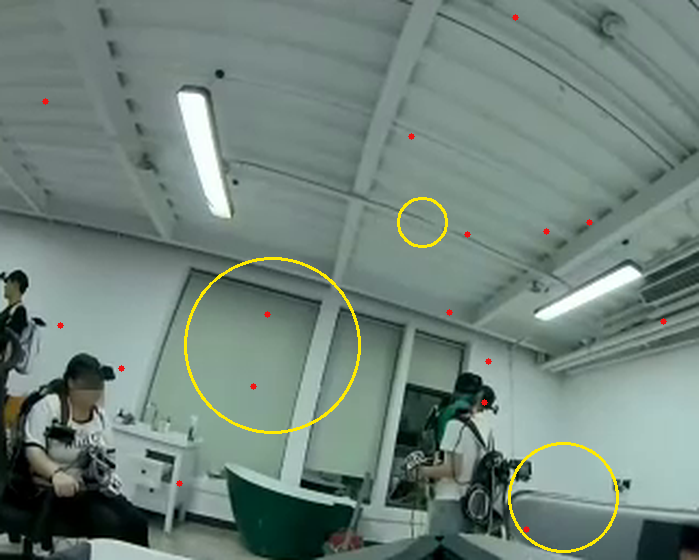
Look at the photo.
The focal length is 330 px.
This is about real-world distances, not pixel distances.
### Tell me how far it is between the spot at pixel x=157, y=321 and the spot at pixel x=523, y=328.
4.26m.

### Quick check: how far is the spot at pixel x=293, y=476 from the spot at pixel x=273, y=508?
0.78m.

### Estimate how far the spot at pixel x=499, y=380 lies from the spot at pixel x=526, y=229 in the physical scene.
2.14m.

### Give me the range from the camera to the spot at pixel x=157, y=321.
3.52m.

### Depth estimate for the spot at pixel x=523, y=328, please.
3.72m.

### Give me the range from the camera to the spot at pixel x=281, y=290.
3.88m.

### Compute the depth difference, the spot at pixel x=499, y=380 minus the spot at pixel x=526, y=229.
1.24m.

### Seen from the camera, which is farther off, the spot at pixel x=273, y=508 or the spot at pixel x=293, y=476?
The spot at pixel x=293, y=476.

